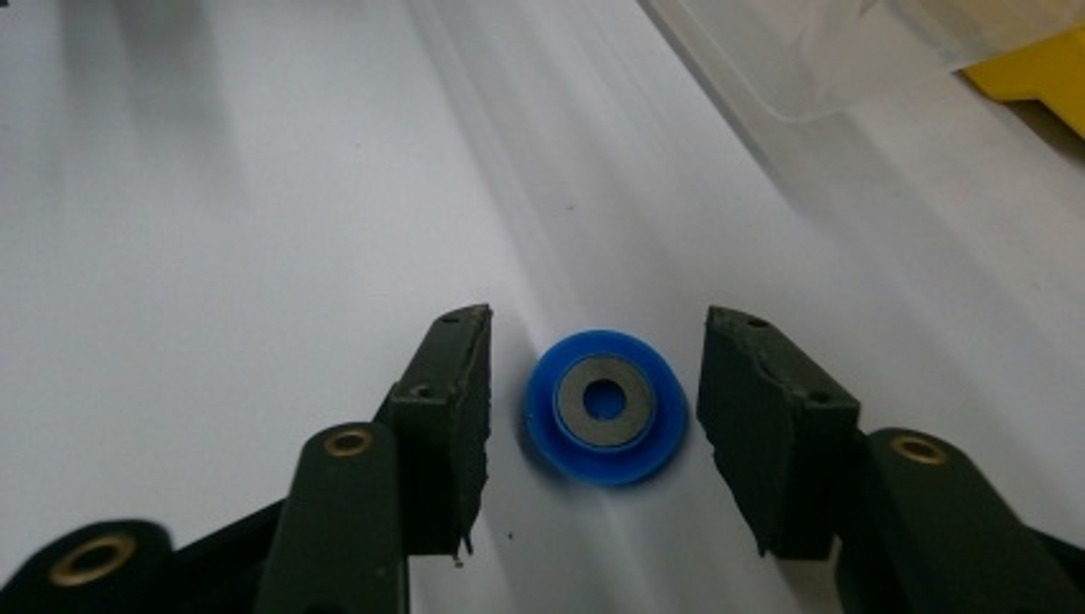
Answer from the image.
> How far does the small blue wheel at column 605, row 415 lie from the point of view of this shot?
103 millimetres
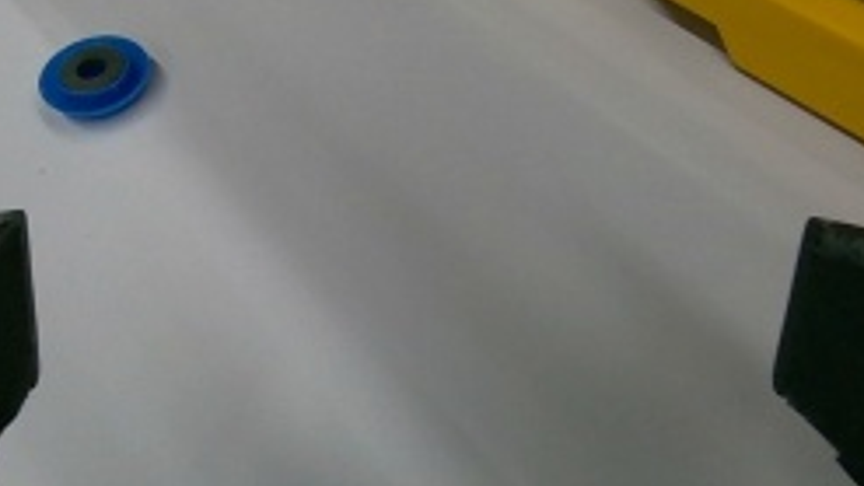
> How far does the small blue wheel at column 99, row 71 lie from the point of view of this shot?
206 millimetres
